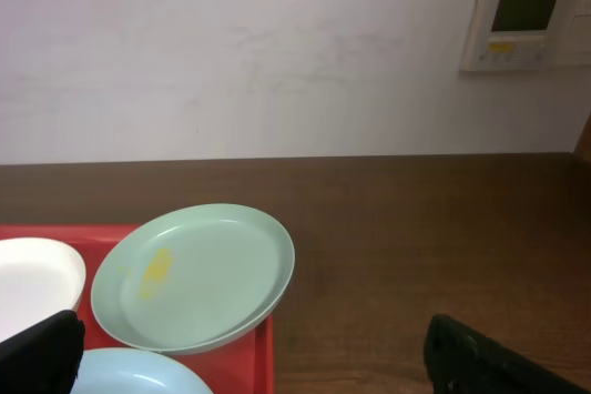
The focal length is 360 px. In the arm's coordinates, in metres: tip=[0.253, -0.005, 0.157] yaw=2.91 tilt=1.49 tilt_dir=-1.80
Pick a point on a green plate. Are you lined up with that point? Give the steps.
Green plate: pixel (192, 278)
Where the gripper would land if lowered straight down: below the image
Gap right in the image ~ -0.064 m
Gap up in the image ~ 0.201 m
Image right, in the arm's axes = (cos(yaw), sin(yaw)) = (cos(2.91), sin(2.91)) = (-0.973, 0.230)
Image up, in the arm's axes = (-sin(yaw), cos(yaw)) = (-0.230, -0.973)
Move = gap right * image right + gap up * image up = -0.064 * (-0.973, 0.230) + 0.201 * (-0.230, -0.973) = (0.016, -0.210) m
New position = tip + move = (0.253, -0.005) + (0.016, -0.210) = (0.269, -0.215) m
Length of the move = sqrt(0.016**2 + (-0.210)**2) = 0.211 m
Lined up (within 0.02 m)? 0.211 >= 0.02, so no
